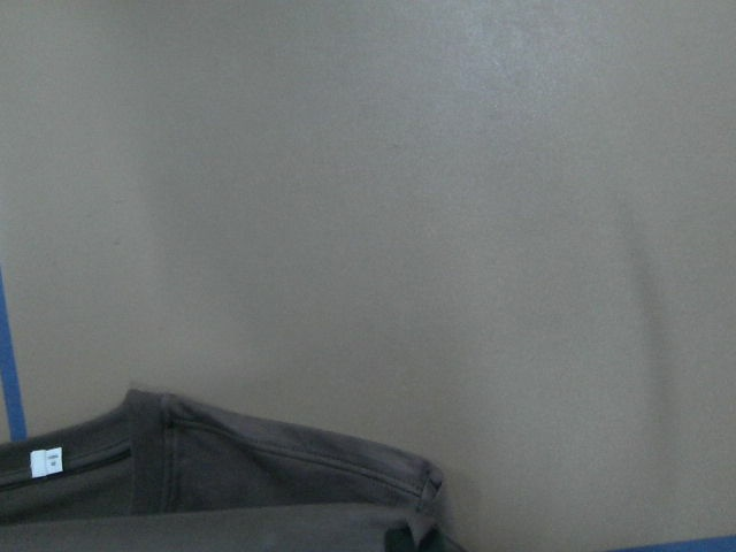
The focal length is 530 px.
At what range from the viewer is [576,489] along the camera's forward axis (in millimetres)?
234

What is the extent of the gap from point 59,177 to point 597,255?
27.1cm

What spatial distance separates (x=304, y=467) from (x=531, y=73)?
0.688 feet

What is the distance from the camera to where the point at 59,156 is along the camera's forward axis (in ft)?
0.92

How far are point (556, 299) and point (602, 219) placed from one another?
0.04 metres

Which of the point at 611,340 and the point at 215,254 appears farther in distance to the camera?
the point at 215,254

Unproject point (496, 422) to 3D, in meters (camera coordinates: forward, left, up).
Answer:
(0.240, -0.057, -0.067)

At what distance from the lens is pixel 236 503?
25.1 cm

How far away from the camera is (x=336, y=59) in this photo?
25.8 centimetres

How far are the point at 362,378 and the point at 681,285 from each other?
14.7 centimetres

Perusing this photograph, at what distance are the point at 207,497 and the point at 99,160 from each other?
17.8 centimetres

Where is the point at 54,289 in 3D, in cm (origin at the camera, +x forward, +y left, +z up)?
(27.6, 16.4, -0.8)

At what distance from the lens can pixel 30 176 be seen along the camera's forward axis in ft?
0.92

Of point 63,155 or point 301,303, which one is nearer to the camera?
point 301,303

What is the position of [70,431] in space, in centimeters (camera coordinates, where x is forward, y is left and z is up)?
(26.6, 15.0, -7.9)

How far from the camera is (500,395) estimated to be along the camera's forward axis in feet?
0.79

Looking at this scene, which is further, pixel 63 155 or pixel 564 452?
pixel 63 155

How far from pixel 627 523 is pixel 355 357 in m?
0.14

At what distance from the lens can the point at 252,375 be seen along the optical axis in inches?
10.15

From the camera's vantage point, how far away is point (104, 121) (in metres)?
0.28

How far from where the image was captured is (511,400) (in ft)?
0.79
